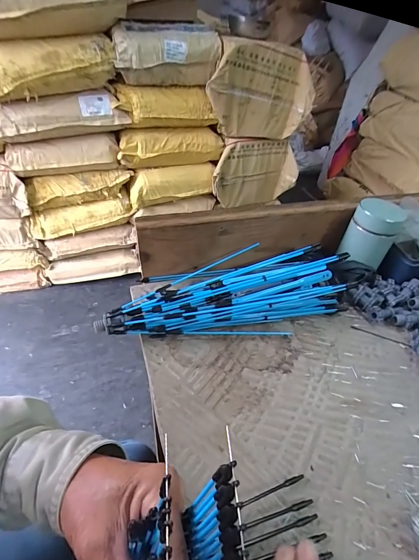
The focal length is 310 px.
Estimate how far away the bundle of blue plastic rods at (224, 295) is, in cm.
39.4
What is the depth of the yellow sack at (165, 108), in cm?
117.6
